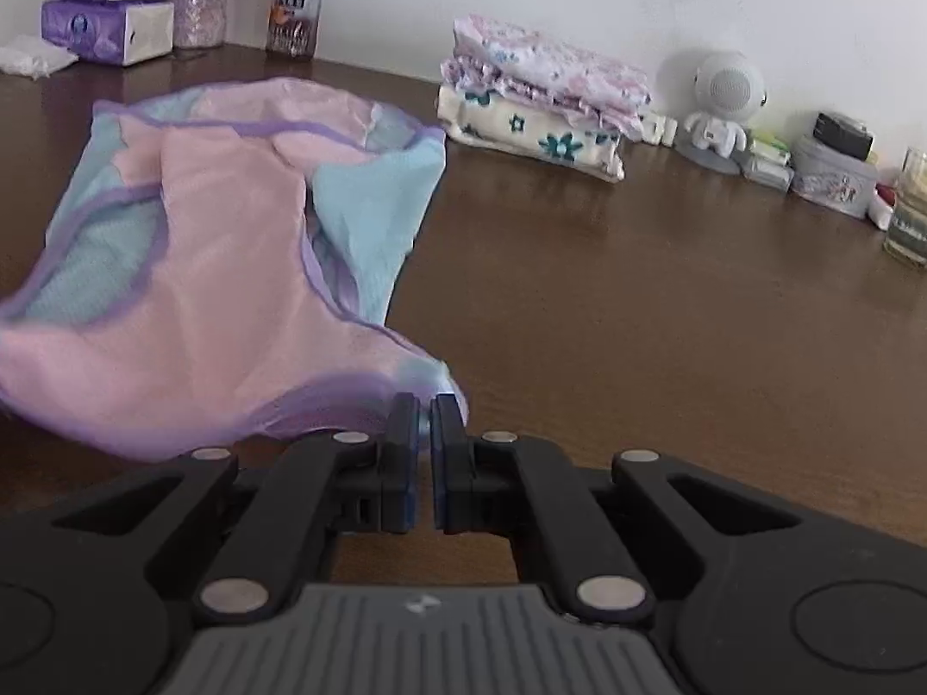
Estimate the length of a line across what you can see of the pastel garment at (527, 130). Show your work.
Physical span ≈ 16.3 cm
Endpoints: (437, 108), (618, 153)
Span in pixels = √((618 − 437)² + (153 − 108)²) = 187 px
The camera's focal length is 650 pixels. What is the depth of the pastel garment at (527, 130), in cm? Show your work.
Depth = focal length × physical span / span in pixels = 650 × 16.3 / 187 = 56.7 cm
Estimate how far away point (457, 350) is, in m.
0.294
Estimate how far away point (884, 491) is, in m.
0.236
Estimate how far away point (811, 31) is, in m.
0.641
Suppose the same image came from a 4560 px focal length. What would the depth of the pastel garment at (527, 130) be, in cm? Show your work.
Depth = focal length × physical span / span in pixels = 4560 × 16.3 / 187 = 397.5 cm
